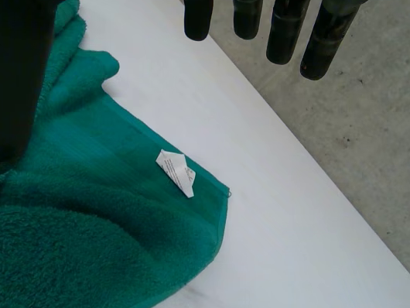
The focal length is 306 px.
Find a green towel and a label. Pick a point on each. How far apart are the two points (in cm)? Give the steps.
Green towel: at (58, 258), depth ≈ 15.7 cm
Label: at (177, 171), depth ≈ 31.0 cm
Difference in the image plane ≈ 6.6 cm
Depth difference = 31.0 − 15.7 = 15.3 cm
Distance = √(difference in the image plane² + depth difference²) = √(6.6² + 15.3²) = 16.7 cm
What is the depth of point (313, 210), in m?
0.480
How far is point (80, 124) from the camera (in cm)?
27.9
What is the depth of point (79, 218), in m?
0.176
